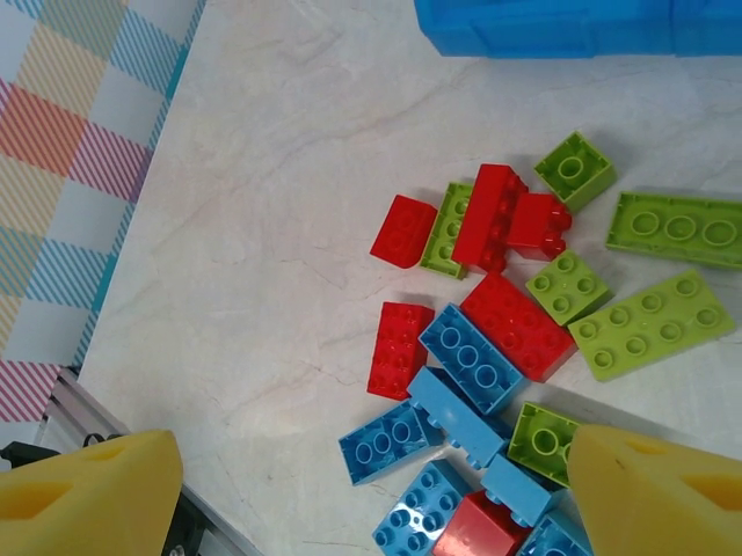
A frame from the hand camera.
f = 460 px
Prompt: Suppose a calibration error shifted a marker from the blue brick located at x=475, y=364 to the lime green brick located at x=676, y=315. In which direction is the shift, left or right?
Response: right

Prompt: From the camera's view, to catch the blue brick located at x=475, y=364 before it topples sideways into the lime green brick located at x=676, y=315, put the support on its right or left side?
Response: right

